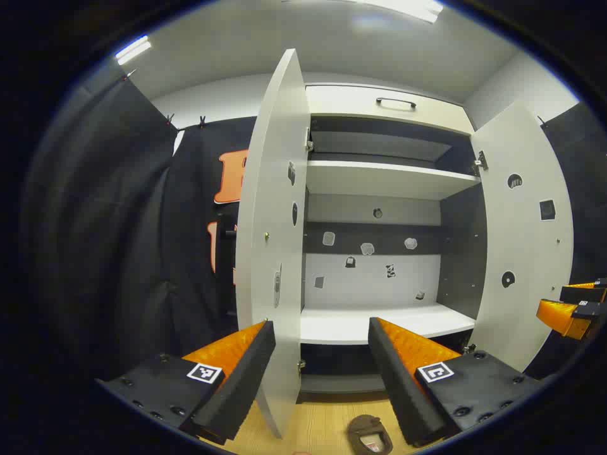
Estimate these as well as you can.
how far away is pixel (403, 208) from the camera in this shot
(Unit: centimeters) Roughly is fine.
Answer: 65 centimeters.
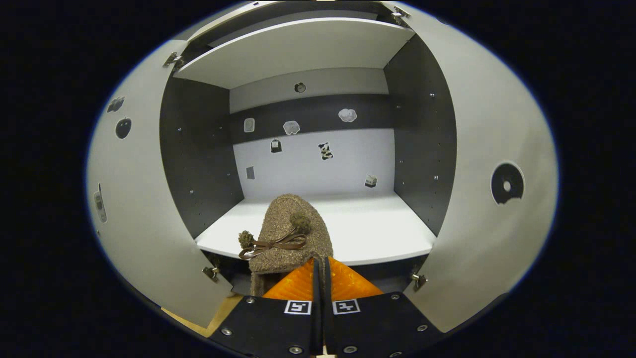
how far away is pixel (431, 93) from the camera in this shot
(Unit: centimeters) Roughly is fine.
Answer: 18 centimeters.
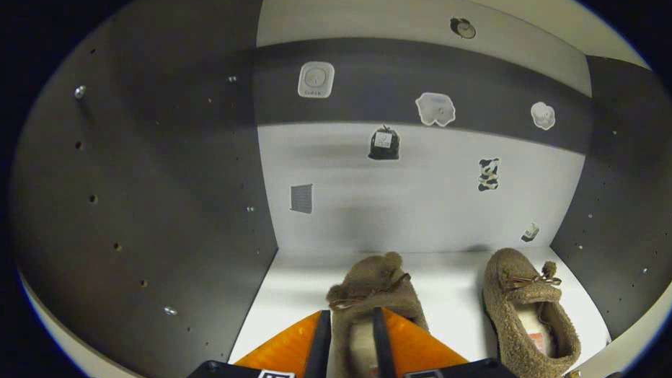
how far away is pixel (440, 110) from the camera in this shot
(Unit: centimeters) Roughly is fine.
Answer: 24 centimeters.
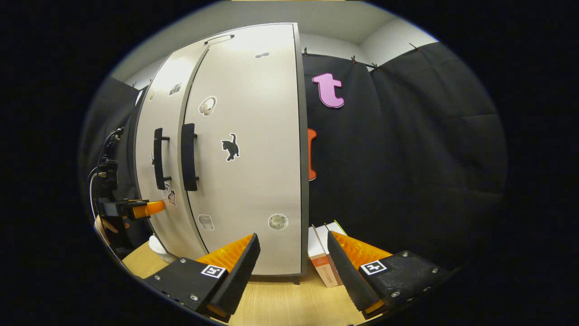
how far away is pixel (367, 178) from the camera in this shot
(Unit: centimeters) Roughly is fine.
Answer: 85 centimeters.
